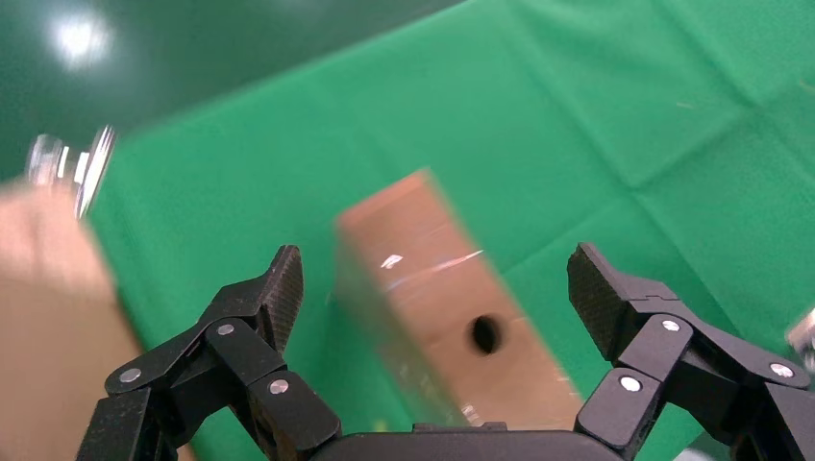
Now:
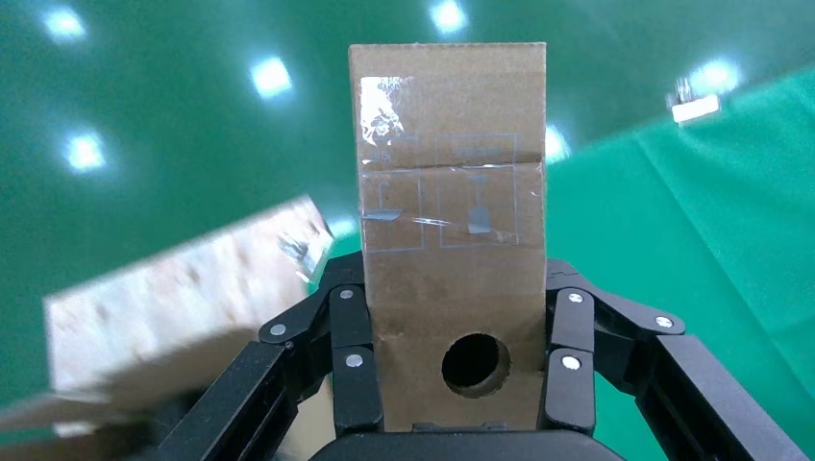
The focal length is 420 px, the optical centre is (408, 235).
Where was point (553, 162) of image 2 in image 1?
[381, 30]
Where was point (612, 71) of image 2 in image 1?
out of view
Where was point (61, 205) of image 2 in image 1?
out of view
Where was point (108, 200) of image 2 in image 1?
out of view
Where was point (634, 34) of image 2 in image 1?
out of view
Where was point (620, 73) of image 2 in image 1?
out of view
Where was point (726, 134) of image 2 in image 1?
out of view
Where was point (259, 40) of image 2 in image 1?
out of view
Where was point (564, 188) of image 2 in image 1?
[400, 57]
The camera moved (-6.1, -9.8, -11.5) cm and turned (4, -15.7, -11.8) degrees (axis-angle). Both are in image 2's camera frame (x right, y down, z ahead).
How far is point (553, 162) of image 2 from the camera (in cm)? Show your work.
Match in image 1: (381, 30)
Lens distortion: small
Without the rotation = (381, 30) rotated by (-4, 15.7, 11.8) degrees = (536, 70)
Disparity in y = 70 - 162 = -92 px
Pixels from centre = 70 - 235 = -165 px
Depth = (focal length * move down - pixels from centre * move ahead) / disparity = (420 * (-9.8) - (-165) * (-11.5)) / (-92) = (-4116 - 1897.5) / (-92) = -6013.5 / (-92) = 65.4 cm
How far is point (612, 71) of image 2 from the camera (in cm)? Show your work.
Match in image 1: out of view, so can't triangulate
Depth: about 71.1 cm
